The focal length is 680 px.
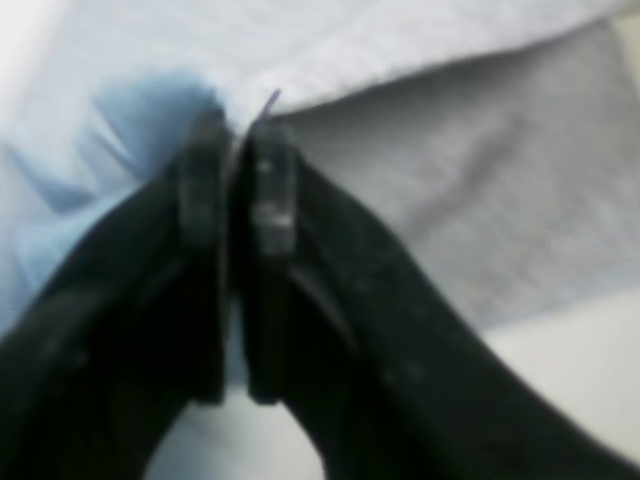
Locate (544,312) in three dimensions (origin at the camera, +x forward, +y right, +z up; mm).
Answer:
(284, 88, -28)

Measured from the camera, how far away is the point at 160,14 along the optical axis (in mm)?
270

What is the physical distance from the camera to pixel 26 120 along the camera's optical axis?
270mm

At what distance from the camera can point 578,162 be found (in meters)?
0.28

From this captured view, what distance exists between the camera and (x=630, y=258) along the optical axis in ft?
0.95

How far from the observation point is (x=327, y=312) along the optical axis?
7.8cm

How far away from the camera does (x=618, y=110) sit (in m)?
0.29

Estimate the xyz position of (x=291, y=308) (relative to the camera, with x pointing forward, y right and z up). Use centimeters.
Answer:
(8.6, -0.4, -0.9)

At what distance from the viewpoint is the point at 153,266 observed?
0.08 m

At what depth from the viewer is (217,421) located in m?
0.27

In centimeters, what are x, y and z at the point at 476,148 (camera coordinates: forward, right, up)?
(27.2, 6.0, 3.6)

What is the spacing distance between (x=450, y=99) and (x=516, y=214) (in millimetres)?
52

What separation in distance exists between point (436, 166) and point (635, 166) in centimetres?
8.7

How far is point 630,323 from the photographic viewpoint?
290mm
